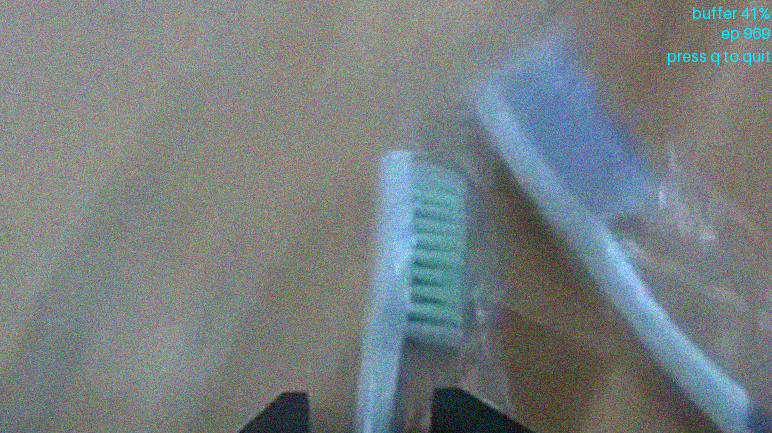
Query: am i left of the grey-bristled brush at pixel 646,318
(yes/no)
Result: Yes.
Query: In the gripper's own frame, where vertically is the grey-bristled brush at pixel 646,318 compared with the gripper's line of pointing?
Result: Up by 1.1 cm.
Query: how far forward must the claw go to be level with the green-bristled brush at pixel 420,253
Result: ~1.3 cm.
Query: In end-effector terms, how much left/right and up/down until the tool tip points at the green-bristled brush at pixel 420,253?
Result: Right by 0.7 cm and up by 2.0 cm.
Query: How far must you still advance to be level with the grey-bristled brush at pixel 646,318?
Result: ~0.9 cm.
